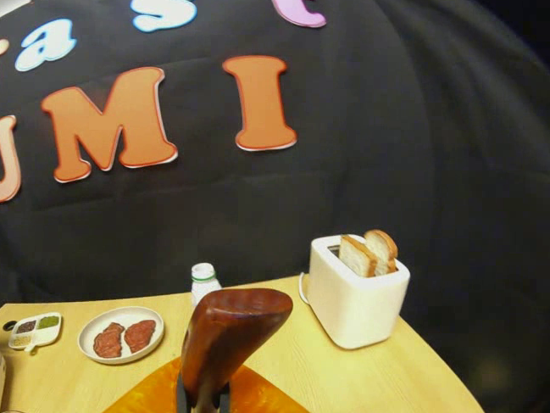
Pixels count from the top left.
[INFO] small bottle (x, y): (202, 276)
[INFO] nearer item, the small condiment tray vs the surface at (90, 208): the small condiment tray
